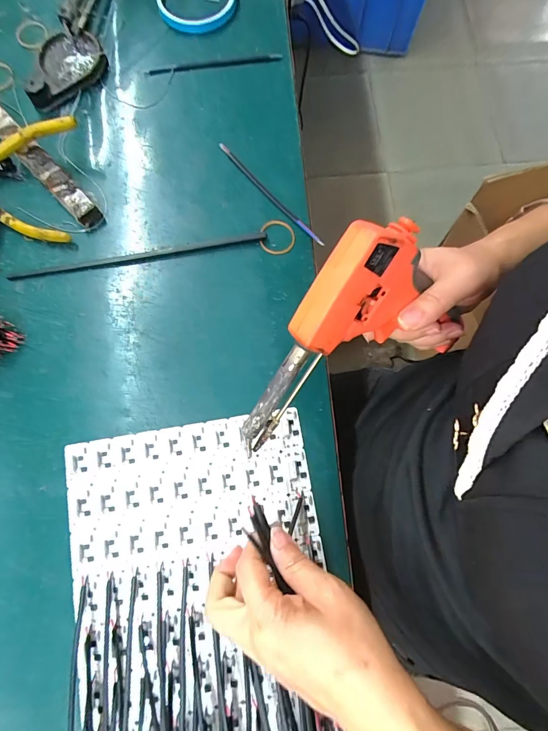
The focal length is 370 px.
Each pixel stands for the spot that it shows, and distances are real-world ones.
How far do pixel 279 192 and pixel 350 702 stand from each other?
0.378 metres

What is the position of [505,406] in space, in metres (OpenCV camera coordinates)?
(0.099, 0.018, 0.158)

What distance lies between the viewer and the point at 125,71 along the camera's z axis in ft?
1.259

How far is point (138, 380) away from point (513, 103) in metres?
1.623

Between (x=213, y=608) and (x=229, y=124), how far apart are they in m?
0.418

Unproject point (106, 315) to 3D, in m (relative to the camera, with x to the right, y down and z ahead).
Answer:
(-0.150, -0.044, 0.332)

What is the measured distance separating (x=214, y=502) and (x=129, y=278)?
0.700 ft

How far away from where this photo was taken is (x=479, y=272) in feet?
0.810

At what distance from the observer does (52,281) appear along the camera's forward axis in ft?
1.102

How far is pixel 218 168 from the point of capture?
0.364m

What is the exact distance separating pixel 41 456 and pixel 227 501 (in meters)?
0.160

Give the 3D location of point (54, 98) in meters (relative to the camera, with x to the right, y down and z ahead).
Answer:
(-0.213, -0.258, 0.365)

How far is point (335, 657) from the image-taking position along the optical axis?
0.186 m

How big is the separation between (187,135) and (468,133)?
4.124ft

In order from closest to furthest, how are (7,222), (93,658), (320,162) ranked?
1. (93,658)
2. (7,222)
3. (320,162)

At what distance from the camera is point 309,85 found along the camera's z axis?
4.179 feet

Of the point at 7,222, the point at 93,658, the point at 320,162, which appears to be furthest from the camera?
the point at 320,162

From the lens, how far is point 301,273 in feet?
1.131

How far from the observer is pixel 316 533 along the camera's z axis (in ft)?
0.971

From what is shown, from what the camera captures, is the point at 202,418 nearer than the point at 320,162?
Yes

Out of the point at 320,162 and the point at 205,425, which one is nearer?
the point at 205,425

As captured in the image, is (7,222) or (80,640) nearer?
(80,640)

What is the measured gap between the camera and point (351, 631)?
19.7cm
